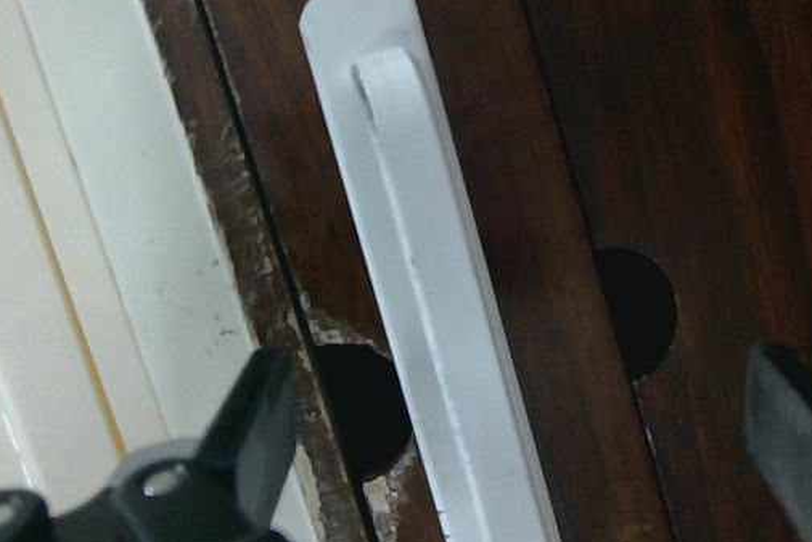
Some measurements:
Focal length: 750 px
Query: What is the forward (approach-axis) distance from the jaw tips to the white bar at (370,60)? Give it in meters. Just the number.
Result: 0.020
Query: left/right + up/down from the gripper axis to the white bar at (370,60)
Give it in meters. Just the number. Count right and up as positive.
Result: -0.032, 0.058
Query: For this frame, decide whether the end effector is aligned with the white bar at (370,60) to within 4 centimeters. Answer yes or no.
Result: no
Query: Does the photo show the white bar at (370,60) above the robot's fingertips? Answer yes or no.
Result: yes
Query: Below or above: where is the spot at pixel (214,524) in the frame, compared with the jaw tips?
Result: below
